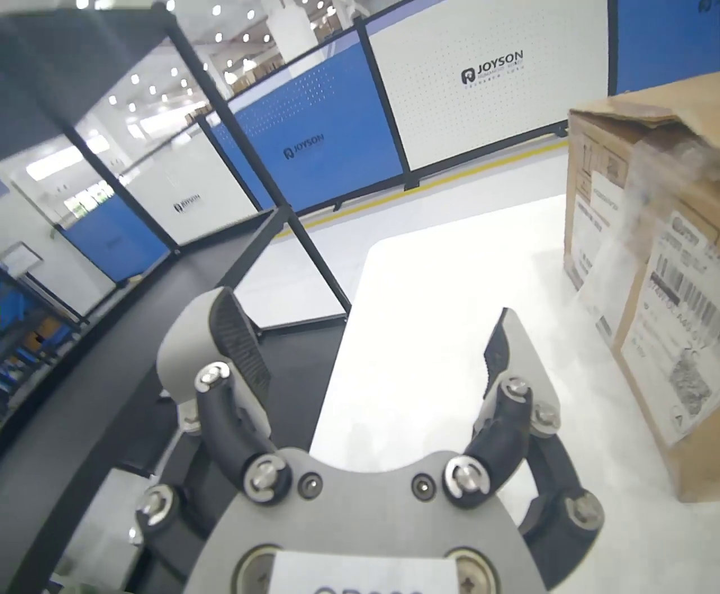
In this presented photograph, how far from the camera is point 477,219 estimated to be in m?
0.446

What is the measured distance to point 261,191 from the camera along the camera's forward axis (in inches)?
105.95

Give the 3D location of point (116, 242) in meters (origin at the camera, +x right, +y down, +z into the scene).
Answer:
(-2.767, -0.613, 2.837)

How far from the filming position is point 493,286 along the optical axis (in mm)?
328

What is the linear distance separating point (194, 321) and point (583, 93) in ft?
9.214

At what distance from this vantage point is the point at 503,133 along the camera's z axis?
210.3 cm

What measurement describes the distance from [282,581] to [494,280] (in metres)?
0.346

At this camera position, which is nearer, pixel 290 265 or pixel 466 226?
pixel 466 226

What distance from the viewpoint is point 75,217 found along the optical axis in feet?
8.889

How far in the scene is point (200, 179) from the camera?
2.666 m

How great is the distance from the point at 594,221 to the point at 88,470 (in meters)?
0.458

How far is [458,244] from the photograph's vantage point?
41.7 centimetres

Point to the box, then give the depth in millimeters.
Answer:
(635, 292), 174 millimeters

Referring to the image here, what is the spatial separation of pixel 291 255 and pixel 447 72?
1.843m

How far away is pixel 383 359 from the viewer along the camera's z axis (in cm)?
31.3

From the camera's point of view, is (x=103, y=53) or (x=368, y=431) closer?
(x=368, y=431)

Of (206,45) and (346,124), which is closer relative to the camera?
(346,124)

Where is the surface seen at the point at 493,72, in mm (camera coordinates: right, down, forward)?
(914, -1627, 1836)

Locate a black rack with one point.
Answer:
[167, 292]
